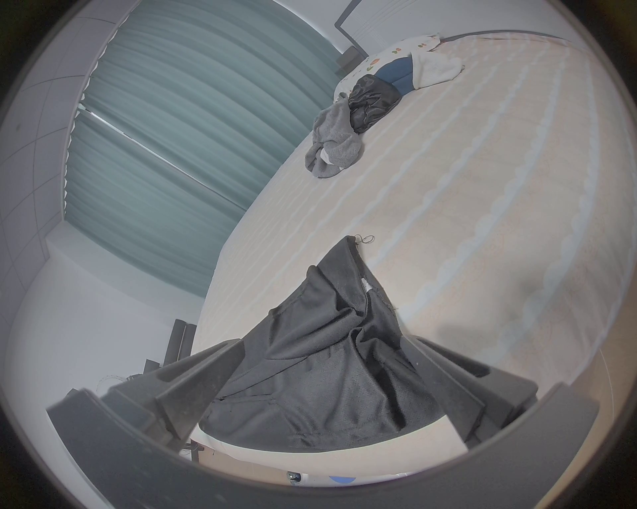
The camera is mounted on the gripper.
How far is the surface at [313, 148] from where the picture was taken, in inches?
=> The surface at [313, 148] sits about 18.2 inches away.
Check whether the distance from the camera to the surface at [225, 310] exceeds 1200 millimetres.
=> no
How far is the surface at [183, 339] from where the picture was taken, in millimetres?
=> Roughly 1767 millimetres.
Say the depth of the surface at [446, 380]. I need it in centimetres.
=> 4.9 centimetres from the camera.
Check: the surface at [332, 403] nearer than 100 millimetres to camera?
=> no
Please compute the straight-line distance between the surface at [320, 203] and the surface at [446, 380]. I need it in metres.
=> 0.370 metres or so.
